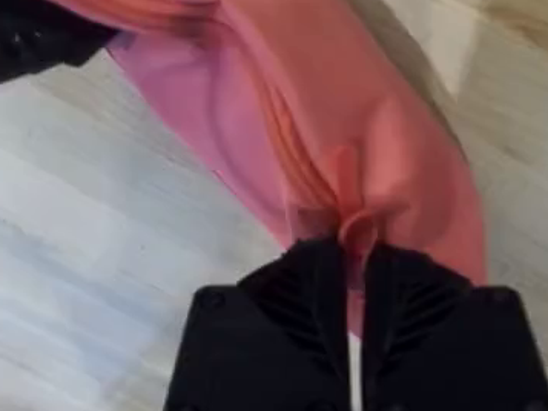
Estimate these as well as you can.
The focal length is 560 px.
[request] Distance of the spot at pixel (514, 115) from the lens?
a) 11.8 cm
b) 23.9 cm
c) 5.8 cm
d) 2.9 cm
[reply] b
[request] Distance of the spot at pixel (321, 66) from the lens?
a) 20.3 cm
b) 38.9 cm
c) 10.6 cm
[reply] a
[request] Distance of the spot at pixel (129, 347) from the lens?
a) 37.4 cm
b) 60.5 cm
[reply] a
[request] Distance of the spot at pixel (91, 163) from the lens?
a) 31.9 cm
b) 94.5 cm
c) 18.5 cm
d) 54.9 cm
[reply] a
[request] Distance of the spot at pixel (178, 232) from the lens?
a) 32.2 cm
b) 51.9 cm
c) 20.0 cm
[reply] a
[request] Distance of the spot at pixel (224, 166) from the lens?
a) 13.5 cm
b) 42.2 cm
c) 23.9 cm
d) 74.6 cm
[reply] c
